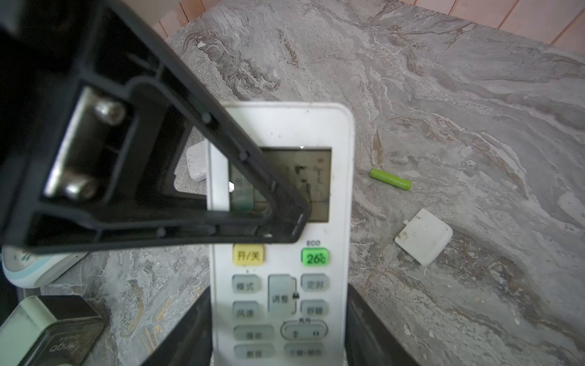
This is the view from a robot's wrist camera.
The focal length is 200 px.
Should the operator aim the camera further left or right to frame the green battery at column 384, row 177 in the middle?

right

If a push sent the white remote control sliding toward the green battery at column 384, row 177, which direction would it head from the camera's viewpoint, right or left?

right

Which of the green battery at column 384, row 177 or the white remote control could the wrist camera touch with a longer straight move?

the green battery

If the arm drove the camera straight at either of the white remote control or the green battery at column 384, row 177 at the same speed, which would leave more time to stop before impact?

the green battery

